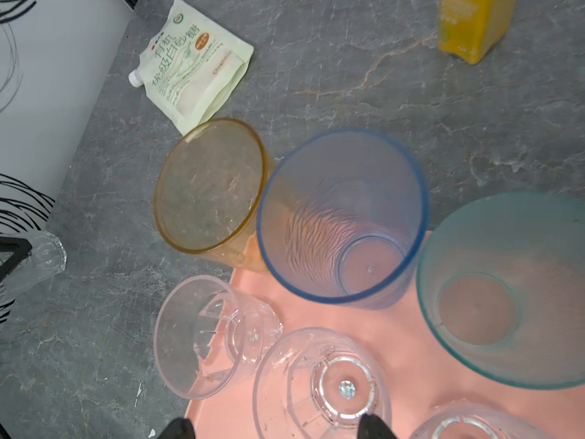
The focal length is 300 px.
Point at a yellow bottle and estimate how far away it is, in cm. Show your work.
Pixel: (475, 13)
Opposite edges: (439, 24), (508, 26)
Size in the image = √((508 - 439)² + (26 - 24)²) = 69 px
Actual size ≈ 5.5 cm
Depth = focal length × actual size / size in the image = 300 × 5.5 / 69 = 23.9 cm
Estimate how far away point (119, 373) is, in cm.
37.3
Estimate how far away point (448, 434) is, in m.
0.220
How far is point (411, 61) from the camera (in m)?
0.298
